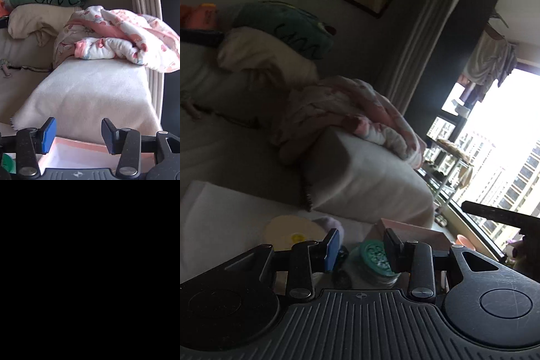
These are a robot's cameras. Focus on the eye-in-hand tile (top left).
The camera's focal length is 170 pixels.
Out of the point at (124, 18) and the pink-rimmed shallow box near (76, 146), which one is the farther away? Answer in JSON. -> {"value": "point at (124, 18)"}
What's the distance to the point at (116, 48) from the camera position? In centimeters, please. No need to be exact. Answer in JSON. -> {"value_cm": 44}
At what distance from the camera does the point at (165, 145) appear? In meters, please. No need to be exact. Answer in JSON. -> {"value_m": 0.08}
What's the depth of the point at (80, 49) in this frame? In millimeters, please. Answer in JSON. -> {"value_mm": 458}
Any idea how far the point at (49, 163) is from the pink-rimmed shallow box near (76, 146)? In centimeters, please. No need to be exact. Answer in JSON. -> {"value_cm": 6}
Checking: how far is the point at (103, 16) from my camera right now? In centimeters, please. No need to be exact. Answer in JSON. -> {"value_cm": 50}
